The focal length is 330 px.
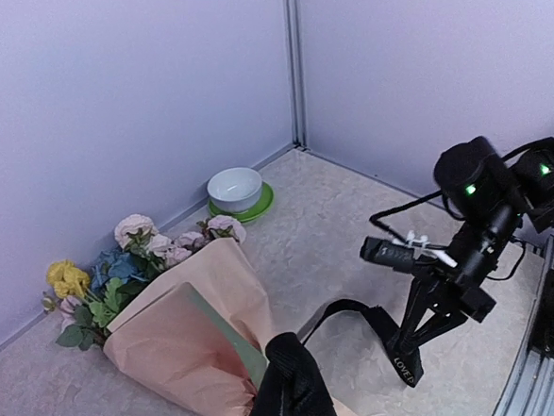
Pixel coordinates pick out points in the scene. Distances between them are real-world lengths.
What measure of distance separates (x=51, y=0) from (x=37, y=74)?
125mm

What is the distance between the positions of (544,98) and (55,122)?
2.887 feet

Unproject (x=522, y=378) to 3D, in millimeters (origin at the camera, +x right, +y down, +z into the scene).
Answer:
(373, 264, 365)

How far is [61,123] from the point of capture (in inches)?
18.96

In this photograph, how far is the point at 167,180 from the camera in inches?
27.73

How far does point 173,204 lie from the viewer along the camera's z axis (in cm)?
73.9

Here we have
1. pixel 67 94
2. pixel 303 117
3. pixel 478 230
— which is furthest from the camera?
pixel 303 117

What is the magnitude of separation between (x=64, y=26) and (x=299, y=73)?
0.606 metres

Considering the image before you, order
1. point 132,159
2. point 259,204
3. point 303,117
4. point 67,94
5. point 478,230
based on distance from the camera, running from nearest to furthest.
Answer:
point 478,230
point 67,94
point 132,159
point 259,204
point 303,117

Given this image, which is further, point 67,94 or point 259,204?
point 259,204

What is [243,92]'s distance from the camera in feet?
2.505

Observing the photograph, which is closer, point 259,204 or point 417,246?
point 417,246

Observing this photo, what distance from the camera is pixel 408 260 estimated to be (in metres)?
0.296

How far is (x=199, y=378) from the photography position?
0.389 metres

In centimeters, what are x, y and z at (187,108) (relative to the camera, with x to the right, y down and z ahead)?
(-19.1, -21.1, 66.8)

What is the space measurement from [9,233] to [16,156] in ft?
0.470

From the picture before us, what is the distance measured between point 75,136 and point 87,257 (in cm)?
25.2

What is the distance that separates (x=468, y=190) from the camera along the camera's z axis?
0.931ft

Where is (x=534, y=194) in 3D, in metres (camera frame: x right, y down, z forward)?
(0.260, -0.013, 0.267)

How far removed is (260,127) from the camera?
0.854 metres

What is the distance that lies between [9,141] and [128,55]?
26.1cm

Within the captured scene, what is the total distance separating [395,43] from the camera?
0.629 m
